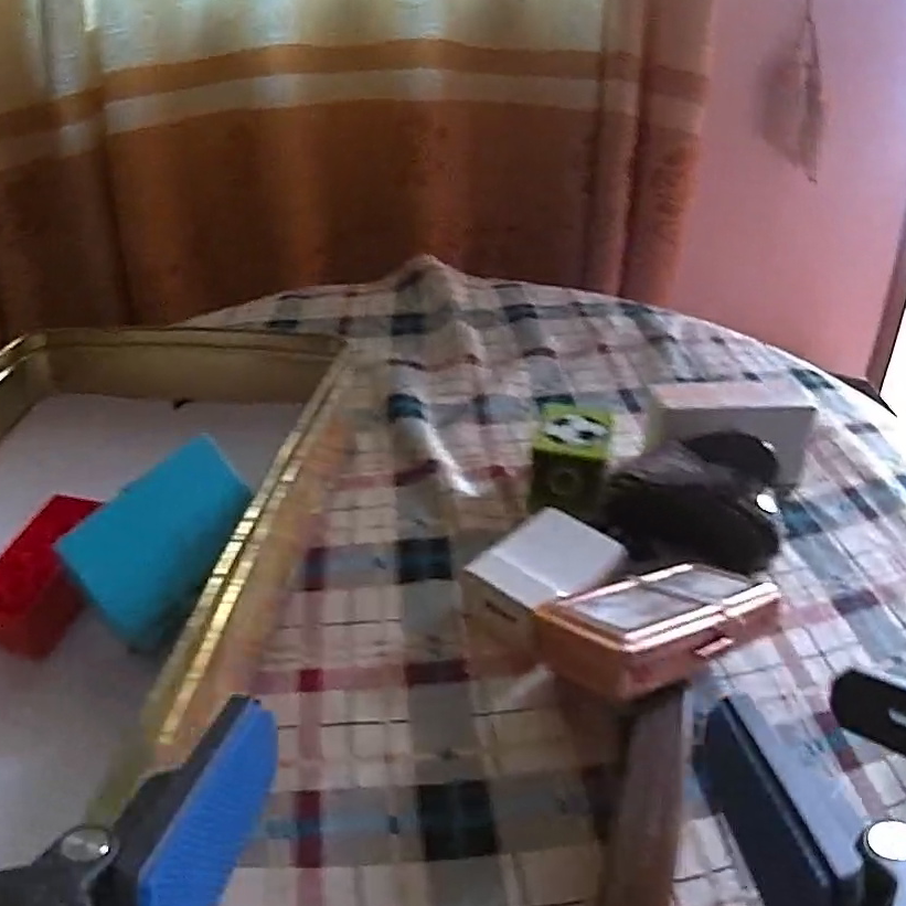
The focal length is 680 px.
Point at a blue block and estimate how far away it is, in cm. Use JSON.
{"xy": [144, 553], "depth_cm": 18.5}
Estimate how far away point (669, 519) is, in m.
0.255
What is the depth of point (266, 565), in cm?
20.7
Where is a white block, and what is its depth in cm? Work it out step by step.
Position in the image: (549, 557)
Opposite edges: (476, 623), (592, 528)
Size in the image = √((592 − 476)² + (623 − 528)²) = 150 px
Actual size ≈ 5.3 cm
Depth = focal length × actual size / size in the image = 680 × 5.3 / 150 = 24.0 cm
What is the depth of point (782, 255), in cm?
85.1
